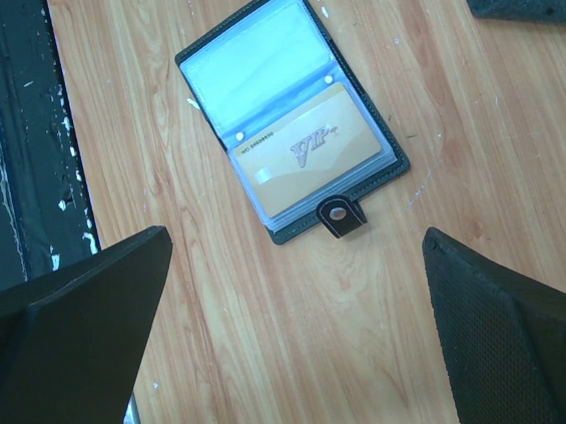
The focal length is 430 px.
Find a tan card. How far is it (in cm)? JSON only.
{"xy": [320, 140], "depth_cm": 27.6}
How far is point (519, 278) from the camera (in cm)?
9.7
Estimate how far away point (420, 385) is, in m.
0.27
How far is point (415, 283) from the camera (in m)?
0.27
